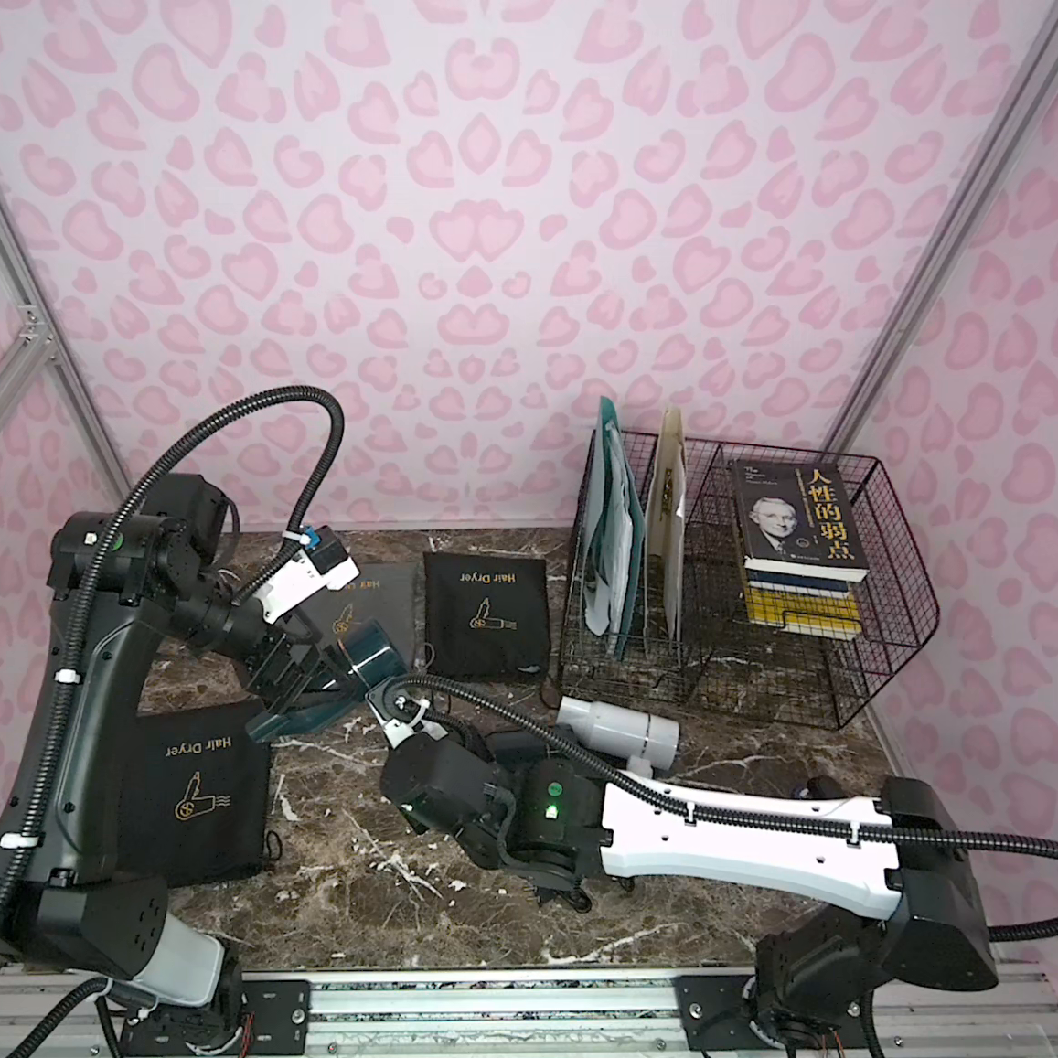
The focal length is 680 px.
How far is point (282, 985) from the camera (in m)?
0.77
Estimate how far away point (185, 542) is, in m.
0.50
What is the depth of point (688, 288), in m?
0.95
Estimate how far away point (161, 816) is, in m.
0.91
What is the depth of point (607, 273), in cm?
93.8
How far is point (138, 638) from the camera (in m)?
0.46
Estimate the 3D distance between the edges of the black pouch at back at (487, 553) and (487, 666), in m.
0.21
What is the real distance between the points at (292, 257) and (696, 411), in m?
0.66
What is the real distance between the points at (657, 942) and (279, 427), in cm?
90.6
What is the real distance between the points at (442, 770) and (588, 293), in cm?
73.4
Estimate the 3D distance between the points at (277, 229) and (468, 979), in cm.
95.3
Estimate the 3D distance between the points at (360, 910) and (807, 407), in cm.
99.4
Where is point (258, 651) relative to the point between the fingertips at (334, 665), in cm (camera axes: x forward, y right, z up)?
-8.6, -5.2, 2.2
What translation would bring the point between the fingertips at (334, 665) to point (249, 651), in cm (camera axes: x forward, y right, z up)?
-8.7, -6.0, 2.2
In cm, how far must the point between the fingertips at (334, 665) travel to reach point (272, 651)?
11.1
